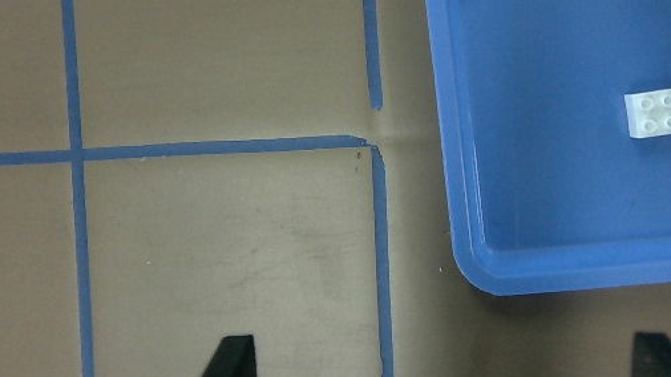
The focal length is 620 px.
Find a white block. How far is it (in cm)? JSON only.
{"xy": [654, 116], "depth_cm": 44.4}
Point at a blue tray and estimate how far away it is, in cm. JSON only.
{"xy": [562, 13], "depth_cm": 46.7}
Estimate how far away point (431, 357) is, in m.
0.48
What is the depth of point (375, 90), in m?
0.48
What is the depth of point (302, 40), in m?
0.48
